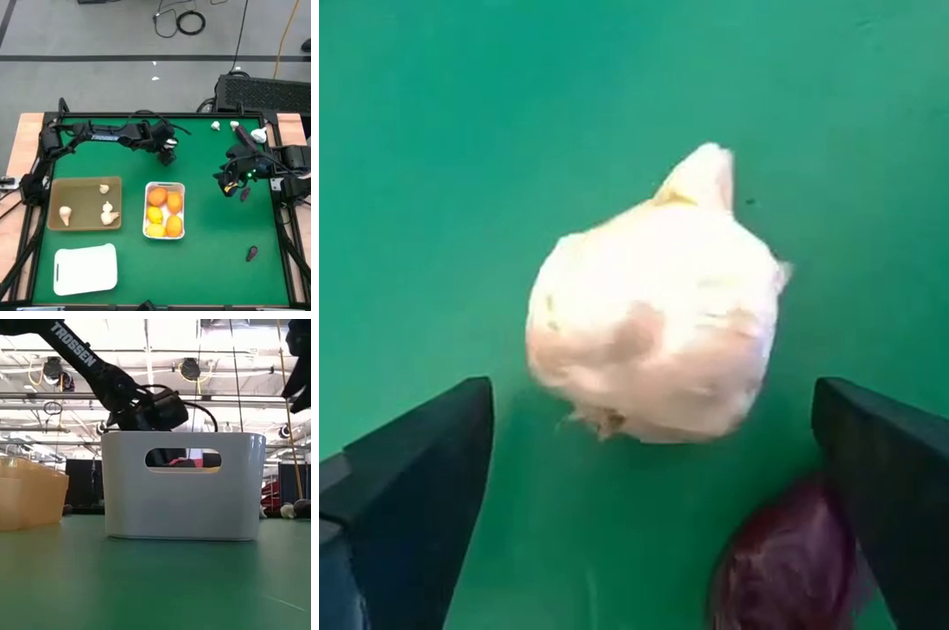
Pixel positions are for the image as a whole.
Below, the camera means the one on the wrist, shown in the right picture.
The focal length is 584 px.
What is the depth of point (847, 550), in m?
0.104
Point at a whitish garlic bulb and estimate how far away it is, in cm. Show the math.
Location: (655, 334)
Endpoints: (558, 394), (770, 252)
Size in the image = sqrt((770 - 558)**2 + (394 - 252)**2) = 255 px
True size ~ 4.3 cm
Distance from the camera = focal length * true size / size in the image = 584 * 4.3 / 255 = 9.8 cm
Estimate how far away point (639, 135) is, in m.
0.133
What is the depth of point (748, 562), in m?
0.106
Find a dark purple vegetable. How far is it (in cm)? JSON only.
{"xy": [786, 562], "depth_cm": 10.4}
